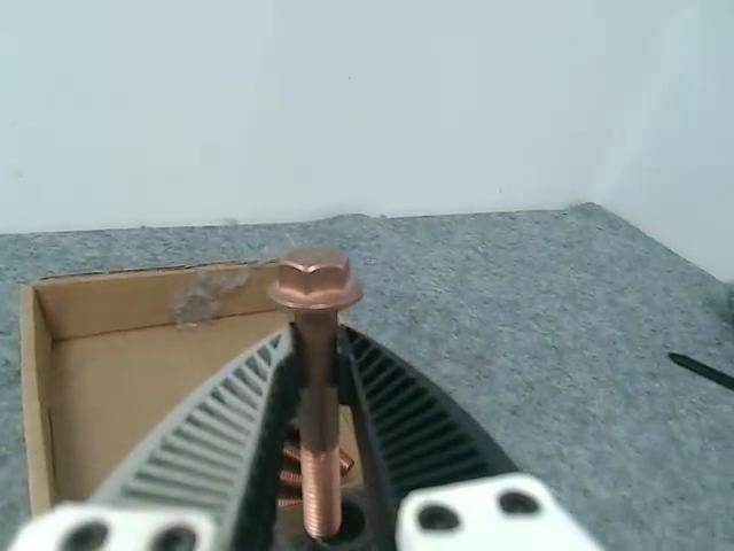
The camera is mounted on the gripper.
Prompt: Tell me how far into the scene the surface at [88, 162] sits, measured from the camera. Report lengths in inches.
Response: roughly 15.3 inches

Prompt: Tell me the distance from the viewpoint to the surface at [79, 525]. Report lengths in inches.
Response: roughly 2.8 inches

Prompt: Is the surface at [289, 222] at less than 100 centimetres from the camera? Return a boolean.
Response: true

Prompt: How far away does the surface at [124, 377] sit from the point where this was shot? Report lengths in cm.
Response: roughly 30.1 centimetres

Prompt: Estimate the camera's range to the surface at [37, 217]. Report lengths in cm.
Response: roughly 39.4 centimetres

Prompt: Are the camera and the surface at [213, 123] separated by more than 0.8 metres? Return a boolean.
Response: false

